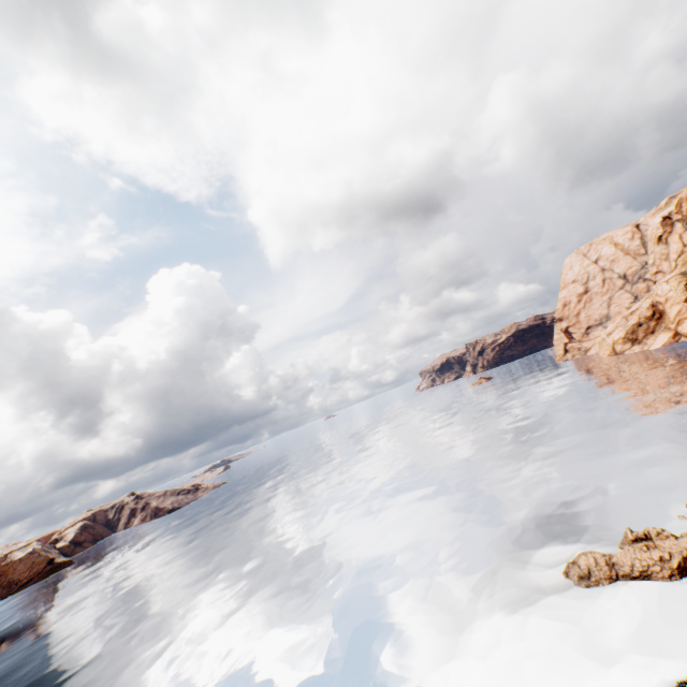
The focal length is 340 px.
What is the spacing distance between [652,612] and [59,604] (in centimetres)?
7486

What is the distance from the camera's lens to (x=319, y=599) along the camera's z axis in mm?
24938

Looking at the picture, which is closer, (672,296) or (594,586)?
(594,586)

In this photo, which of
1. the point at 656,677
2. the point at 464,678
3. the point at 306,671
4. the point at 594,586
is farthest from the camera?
the point at 306,671

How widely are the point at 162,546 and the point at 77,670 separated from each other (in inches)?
1523

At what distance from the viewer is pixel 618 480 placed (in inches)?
966

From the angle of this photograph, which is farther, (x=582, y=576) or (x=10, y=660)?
(x=10, y=660)

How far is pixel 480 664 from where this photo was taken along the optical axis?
14.8m

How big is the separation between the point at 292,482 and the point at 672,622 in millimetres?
70536

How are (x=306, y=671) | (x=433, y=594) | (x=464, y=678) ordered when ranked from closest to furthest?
1. (x=464, y=678)
2. (x=306, y=671)
3. (x=433, y=594)

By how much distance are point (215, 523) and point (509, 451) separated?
184 feet

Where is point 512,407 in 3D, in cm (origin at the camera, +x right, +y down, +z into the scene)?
(3041, 1149, 6178)

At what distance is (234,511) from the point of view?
70375mm

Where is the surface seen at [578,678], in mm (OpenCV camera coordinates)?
(8626, 12337, 12633)

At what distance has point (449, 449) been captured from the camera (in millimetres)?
51125

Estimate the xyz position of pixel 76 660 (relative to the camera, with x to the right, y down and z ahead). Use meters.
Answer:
(-24.27, 28.86, 31.25)

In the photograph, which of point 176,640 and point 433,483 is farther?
point 433,483

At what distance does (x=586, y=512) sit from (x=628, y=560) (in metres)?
6.56

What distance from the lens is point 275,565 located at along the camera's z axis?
3450 centimetres

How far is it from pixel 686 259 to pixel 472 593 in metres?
66.6

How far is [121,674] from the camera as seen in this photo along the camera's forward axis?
1014 inches

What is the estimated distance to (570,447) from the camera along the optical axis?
1332 inches

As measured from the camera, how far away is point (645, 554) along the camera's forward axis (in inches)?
634
